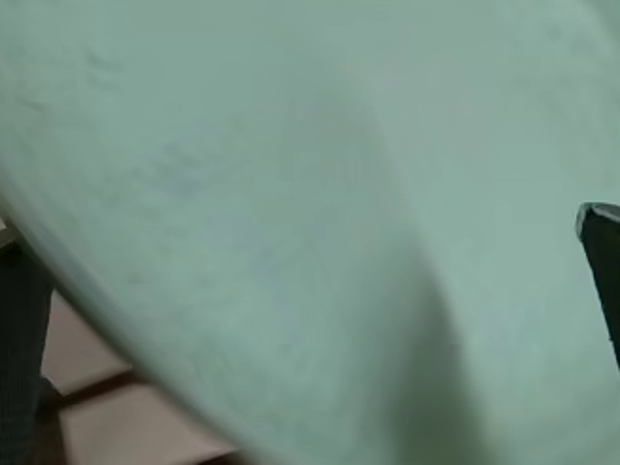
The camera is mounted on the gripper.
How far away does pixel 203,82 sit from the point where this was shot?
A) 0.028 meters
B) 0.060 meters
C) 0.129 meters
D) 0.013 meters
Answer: C
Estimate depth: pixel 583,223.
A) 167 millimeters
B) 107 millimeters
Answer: B
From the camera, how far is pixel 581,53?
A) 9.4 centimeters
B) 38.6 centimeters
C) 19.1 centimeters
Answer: C
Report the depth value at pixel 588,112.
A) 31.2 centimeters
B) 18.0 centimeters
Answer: B
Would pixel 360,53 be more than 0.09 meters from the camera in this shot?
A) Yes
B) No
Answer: A
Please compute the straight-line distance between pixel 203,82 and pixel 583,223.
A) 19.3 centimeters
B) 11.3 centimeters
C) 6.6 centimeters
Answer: C
